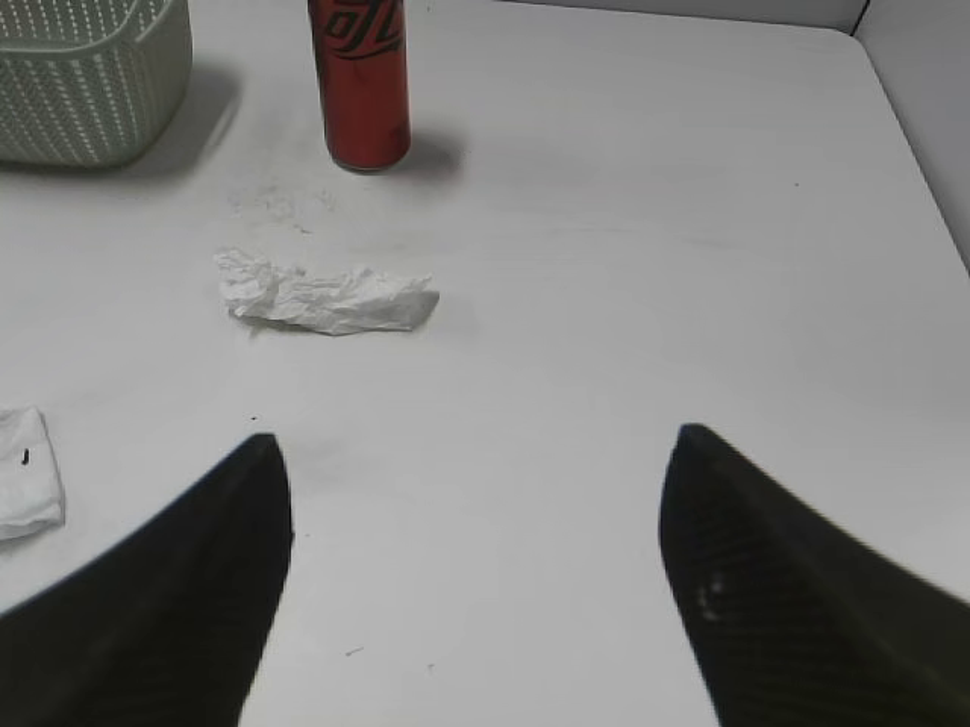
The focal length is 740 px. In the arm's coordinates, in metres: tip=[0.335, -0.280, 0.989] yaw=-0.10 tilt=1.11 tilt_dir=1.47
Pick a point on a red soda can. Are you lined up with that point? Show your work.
Red soda can: pixel (359, 79)
Spot straight below the gripper: below the image
Offset right in the image ≈ -0.061 m
Offset up in the image ≈ 0.326 m
Image right, in the arm's axes = (cos(yaw), sin(yaw)) = (cos(-0.10), sin(-0.10)) = (0.995, -0.100)
Image up, in the arm's axes = (-sin(yaw), cos(yaw)) = (0.100, 0.995)
Move = offset right × image right + offset up × image up = -0.061 × (0.995, -0.100) + 0.326 × (0.100, 0.995) = (-0.028, 0.330) m
Target = tip + move = (0.335, -0.280) + (-0.028, 0.330) = (0.307, 0.050) m
Length of the move = √((-0.028)² + 0.330²) = 0.331 m
Lined up (within 0.02 m)? 0.331 ≥ 0.02, so no
